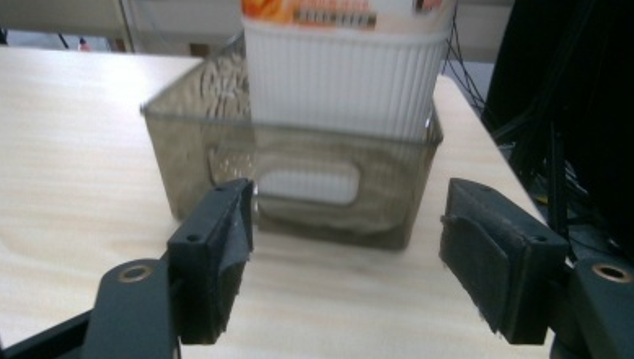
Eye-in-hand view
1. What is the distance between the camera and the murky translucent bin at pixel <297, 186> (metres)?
~0.199 m
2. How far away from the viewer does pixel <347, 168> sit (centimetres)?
~18.6 cm
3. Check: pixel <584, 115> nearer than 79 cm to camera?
no
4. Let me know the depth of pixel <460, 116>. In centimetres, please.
~36.8 cm
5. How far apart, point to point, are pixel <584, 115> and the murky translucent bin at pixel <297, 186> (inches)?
~51.1 in
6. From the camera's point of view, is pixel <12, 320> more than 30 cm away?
no
